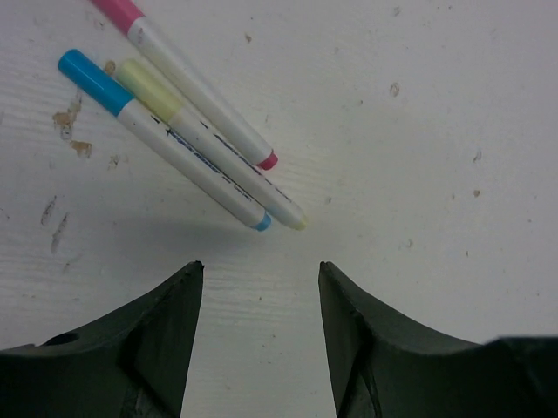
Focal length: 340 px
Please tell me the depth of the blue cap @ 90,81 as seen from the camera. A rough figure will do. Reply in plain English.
The blue cap @ 90,81 appears at a camera distance of 6 inches.
